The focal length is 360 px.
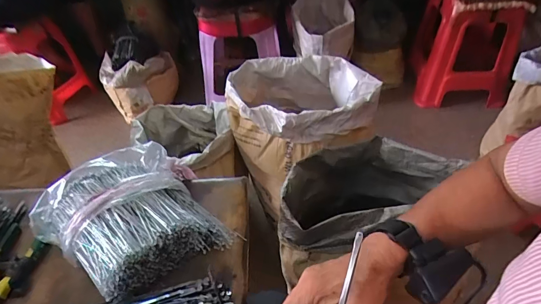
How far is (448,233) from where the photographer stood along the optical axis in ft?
1.251

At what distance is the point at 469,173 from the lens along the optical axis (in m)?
0.406

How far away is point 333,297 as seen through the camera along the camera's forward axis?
0.338m

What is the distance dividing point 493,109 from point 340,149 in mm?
2003

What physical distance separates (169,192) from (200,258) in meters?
0.111

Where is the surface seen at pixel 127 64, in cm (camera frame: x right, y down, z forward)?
(-65.4, -39.9, 163.3)

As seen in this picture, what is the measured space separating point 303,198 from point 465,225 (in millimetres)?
438

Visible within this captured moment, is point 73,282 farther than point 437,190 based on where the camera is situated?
Yes

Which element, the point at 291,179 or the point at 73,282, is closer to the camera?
the point at 73,282

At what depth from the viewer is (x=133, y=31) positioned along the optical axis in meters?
1.716

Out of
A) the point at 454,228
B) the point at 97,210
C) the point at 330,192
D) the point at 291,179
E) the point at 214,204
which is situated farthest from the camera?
the point at 330,192

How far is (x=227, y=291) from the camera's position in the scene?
18.73 inches

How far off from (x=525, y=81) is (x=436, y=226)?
128.4 centimetres

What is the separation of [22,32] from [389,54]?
7.289 ft

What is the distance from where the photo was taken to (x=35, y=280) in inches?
19.95

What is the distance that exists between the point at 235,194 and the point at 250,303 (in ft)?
0.627

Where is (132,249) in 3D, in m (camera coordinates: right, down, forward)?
(-0.169, 0.120, 0.438)

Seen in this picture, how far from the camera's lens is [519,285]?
0.262m

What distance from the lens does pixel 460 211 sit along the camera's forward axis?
1.249ft

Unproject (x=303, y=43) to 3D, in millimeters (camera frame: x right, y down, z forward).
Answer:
(170, -563, 1851)

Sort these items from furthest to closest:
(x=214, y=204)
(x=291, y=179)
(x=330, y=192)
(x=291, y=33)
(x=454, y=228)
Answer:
(x=291, y=33), (x=330, y=192), (x=291, y=179), (x=214, y=204), (x=454, y=228)

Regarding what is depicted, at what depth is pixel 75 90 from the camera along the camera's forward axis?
1.872 m

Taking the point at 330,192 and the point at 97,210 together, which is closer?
the point at 97,210
